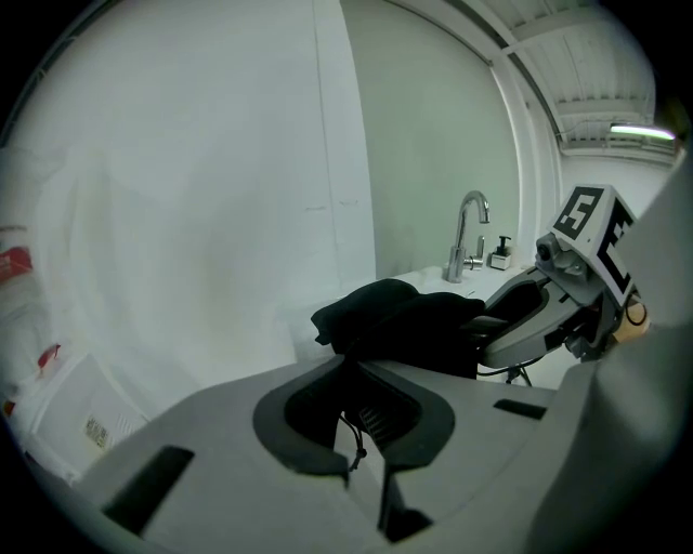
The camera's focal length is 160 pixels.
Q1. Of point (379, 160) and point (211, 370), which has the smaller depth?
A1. point (211, 370)

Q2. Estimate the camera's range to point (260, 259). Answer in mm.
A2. 311 mm

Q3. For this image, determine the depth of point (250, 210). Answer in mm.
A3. 282 mm

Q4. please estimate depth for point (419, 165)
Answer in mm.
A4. 522 mm

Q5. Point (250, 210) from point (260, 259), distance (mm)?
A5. 100 mm

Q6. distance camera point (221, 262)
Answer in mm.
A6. 286 mm

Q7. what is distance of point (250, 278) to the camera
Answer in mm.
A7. 313 mm

